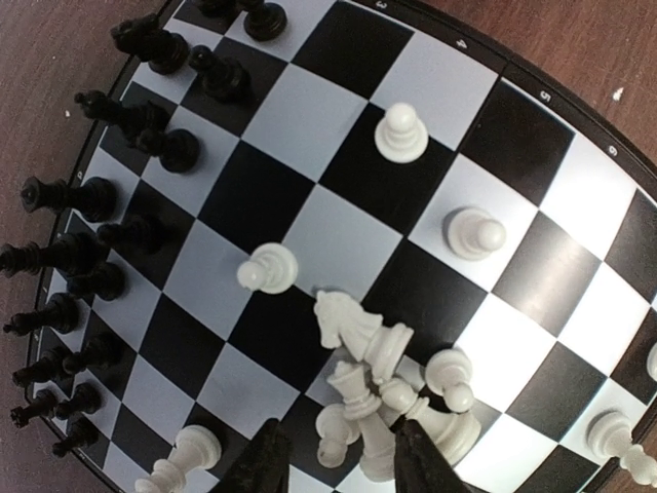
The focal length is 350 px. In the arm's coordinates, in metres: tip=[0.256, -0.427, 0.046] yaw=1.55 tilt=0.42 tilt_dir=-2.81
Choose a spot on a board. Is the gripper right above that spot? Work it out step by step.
Board: at (552, 318)
Where the gripper would land: (341, 436)
Offset right in the image ≈ 0.068 m
Offset up in the image ≈ 0.032 m
Image right, in the arm's axes = (cos(yaw), sin(yaw)) = (cos(1.55), sin(1.55)) = (0.021, 1.000)
Image up, in the arm's axes = (-sin(yaw), cos(yaw)) = (-1.000, 0.021)
Move = offset right × image right + offset up × image up = 0.068 × (0.021, 1.000) + 0.032 × (-1.000, 0.021) = (-0.031, 0.069) m
New position = tip + move = (0.256, -0.427) + (-0.031, 0.069) = (0.225, -0.358) m
Length of the move = √((-0.031)² + 0.069²) = 0.076 m
Lined up (within 0.02 m)? 0.076 ≥ 0.02, so no
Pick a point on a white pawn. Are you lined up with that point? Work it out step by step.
White pawn: at (400, 134)
Where the gripper would land: (341, 436)
Offset right in the image ≈ 0.016 m
Offset up in the image ≈ 0.086 m
Image right, in the arm's axes = (cos(yaw), sin(yaw)) = (cos(1.55), sin(1.55)) = (0.021, 1.000)
Image up, in the arm's axes = (-sin(yaw), cos(yaw)) = (-1.000, 0.021)
Move = offset right × image right + offset up × image up = 0.016 × (0.021, 1.000) + 0.086 × (-1.000, 0.021) = (-0.086, 0.018) m
New position = tip + move = (0.256, -0.427) + (-0.086, 0.018) = (0.170, -0.409) m
Length of the move = √((-0.086)² + 0.018²) = 0.088 m
Lined up (within 0.02 m)? 0.088 ≥ 0.02, so no
